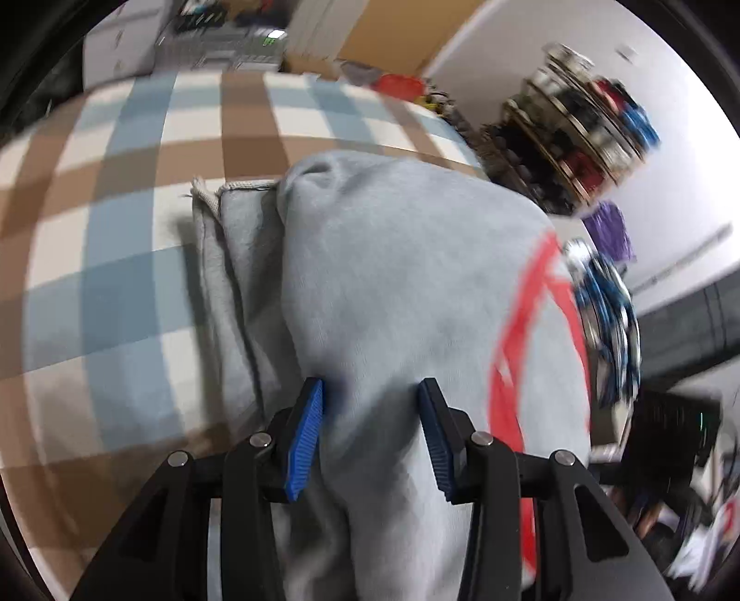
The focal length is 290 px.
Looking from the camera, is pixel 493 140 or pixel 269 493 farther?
pixel 493 140

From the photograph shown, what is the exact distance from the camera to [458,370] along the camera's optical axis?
0.126m

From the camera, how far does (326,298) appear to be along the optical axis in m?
0.122

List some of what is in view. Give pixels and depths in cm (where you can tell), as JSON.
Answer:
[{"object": "plaid garment", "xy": [606, 315]}, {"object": "checked tablecloth", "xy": [116, 231]}, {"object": "folded grey sweatshirt", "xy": [393, 278], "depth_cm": 13.1}, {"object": "shoe rack", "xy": [588, 134]}]

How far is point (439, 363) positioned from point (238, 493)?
97 millimetres

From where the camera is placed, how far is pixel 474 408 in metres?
0.124

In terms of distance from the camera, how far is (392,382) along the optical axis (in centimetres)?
11.5

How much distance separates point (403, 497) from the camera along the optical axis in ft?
0.317

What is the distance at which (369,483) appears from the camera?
0.339ft

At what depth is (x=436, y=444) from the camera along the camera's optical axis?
0.084 metres

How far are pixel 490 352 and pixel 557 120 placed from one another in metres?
1.346

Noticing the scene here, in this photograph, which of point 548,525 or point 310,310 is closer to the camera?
point 548,525

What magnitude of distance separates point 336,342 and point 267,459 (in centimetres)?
5.7

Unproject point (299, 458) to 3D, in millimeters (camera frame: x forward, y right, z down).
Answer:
(74, -20, 42)

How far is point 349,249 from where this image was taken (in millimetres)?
130

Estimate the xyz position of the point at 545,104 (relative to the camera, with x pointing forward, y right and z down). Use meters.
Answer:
(0.829, 0.800, -0.945)

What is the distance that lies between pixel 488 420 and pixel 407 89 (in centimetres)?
166.2

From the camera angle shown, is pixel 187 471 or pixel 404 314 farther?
pixel 404 314
